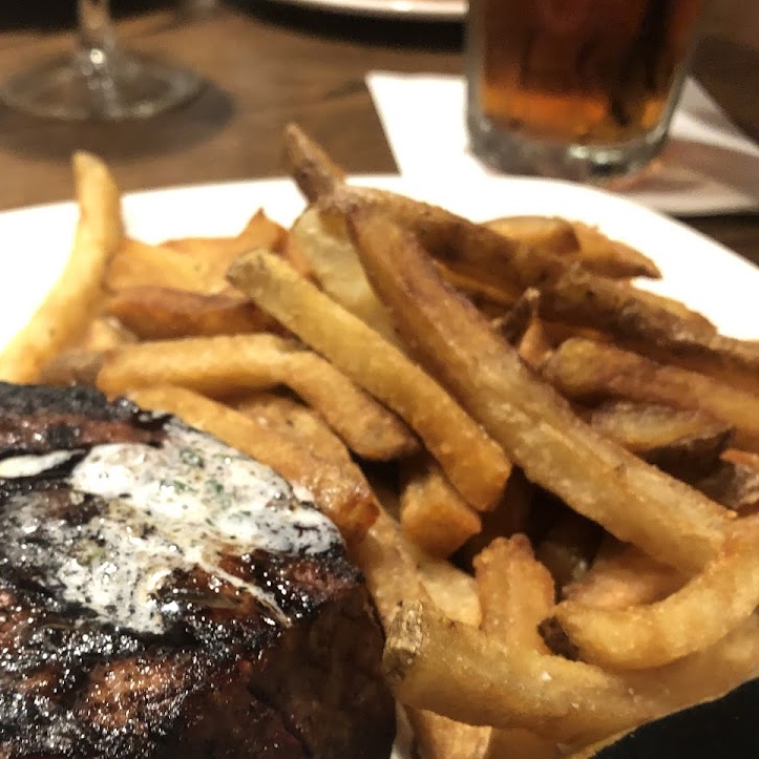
Distance of the wine glass base near (x=102, y=87) from the lens?
~58.9 cm
How big is the wine glass base near (x=102, y=87) along its longest side?
~7.5 cm
